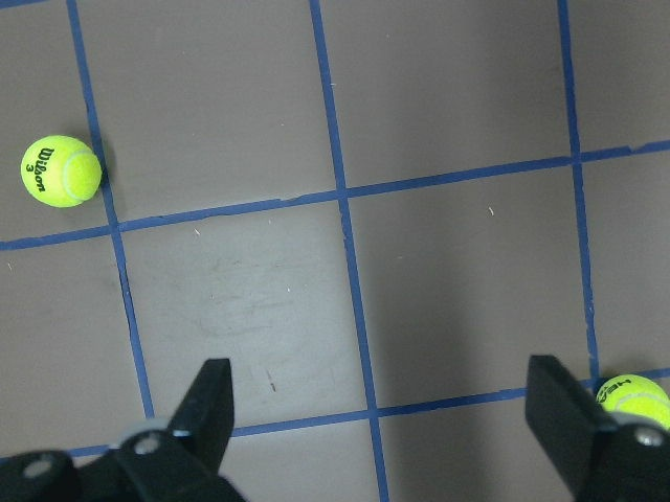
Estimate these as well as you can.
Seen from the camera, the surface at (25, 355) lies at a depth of 51.9cm.
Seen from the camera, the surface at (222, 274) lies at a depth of 50.7cm.
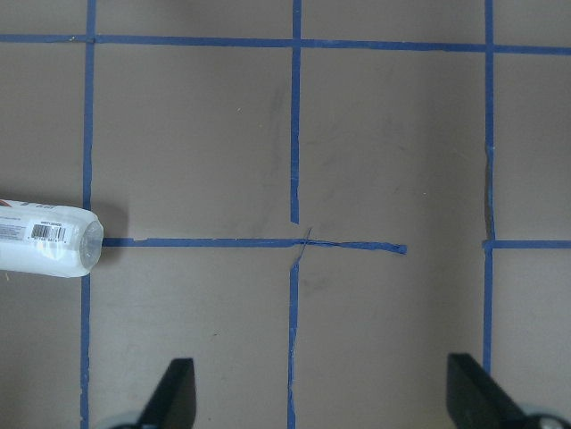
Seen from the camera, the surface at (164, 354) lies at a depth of 48.7cm.
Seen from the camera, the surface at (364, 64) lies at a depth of 49.7cm.
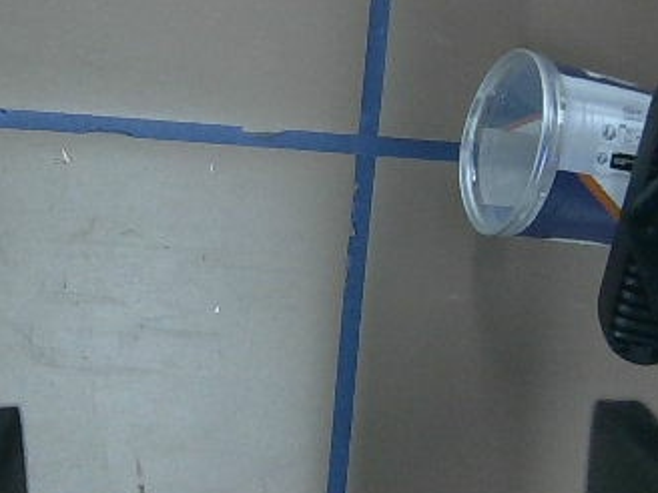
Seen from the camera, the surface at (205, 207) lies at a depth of 47.4cm.
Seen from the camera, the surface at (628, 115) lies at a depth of 39.6cm.
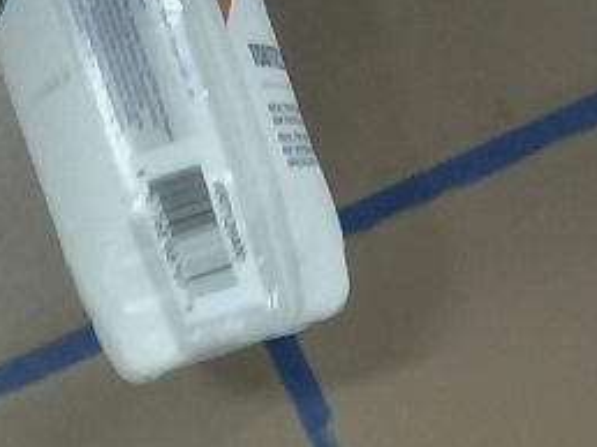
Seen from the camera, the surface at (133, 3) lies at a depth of 26.7cm.
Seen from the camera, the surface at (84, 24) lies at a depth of 27.0cm.
